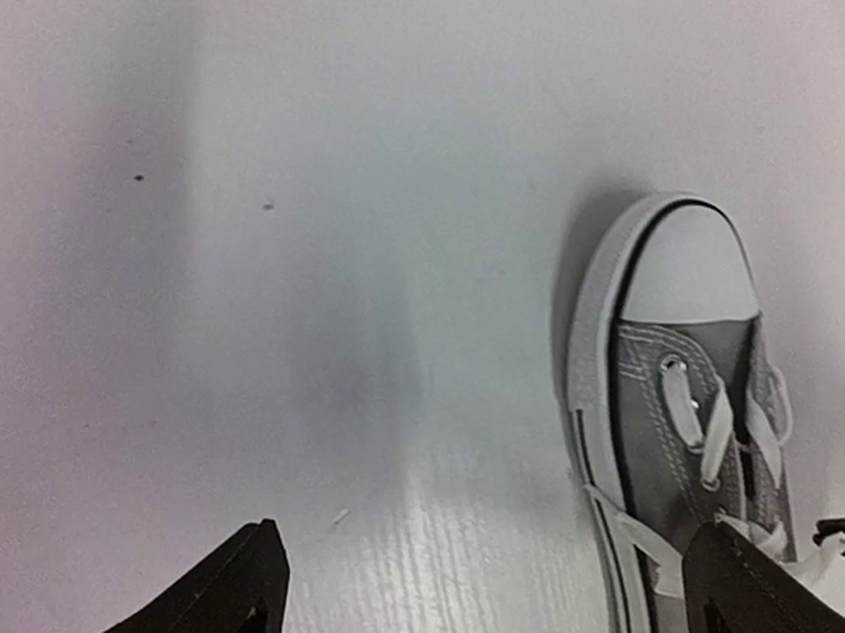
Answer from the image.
Are you pointing at the grey canvas sneaker at (677, 399) closely enough that the miss is under 4 cm? (Y/N)
Answer:
N
By how much should the gripper move forward to bring its tips level with the white sole? Report lengths in centimeters. A rough figure will do. Reply in plain English.
Answer:
Roughly 12 cm.
In this picture, the white sole is left of the gripper or right? Reply in plain English.
Answer:
Looks like right.
how far forward along the gripper's axis is the grey canvas sneaker at (677, 399) relative to the finger tips
Report lengths in centimeters. A rough figure will do. Reply in plain English.
Answer:
9 cm along the approach axis.
